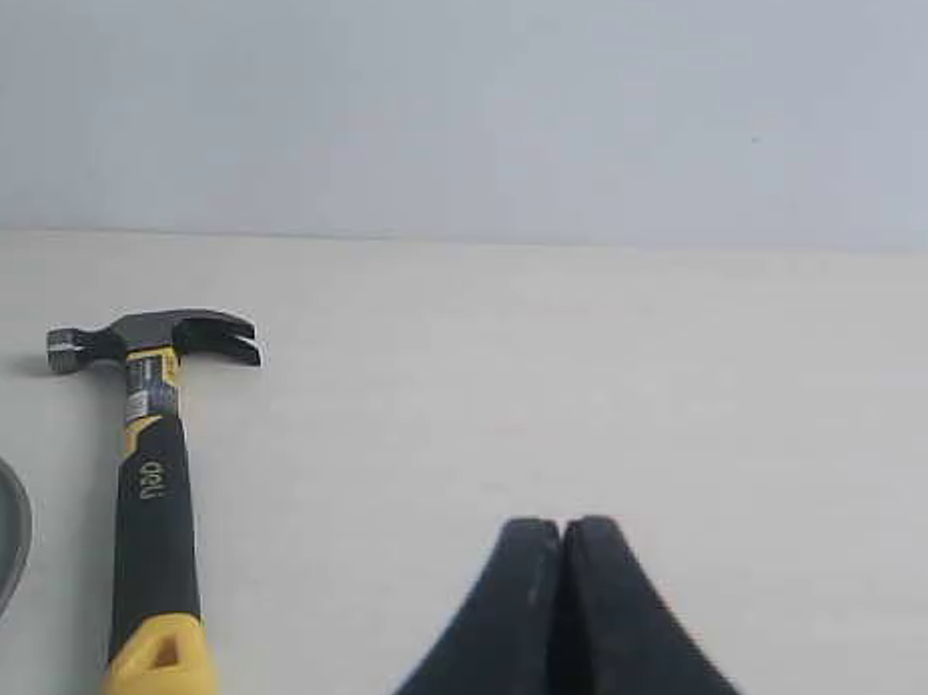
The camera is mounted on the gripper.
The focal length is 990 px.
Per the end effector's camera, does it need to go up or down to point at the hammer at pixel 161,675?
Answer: down
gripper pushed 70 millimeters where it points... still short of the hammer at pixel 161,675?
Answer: yes
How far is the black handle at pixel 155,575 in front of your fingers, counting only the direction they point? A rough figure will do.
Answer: 204 millimeters
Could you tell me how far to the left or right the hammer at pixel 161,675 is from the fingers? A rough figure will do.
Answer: 126 millimeters to the left
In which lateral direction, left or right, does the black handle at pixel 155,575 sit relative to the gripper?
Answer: left
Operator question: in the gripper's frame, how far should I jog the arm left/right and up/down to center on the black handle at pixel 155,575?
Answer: 144 millimeters to the left and 140 millimeters down
